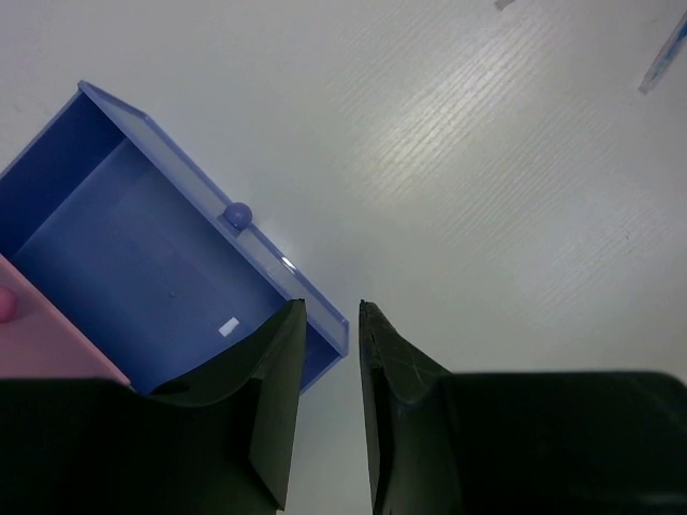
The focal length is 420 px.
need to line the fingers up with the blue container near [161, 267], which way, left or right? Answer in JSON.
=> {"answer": "left"}
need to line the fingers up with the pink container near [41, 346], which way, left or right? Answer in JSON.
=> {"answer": "left"}
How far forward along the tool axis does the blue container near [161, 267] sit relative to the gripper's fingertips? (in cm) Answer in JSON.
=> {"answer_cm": 12.3}
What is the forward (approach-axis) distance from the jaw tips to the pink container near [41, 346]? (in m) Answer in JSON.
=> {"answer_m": 0.034}
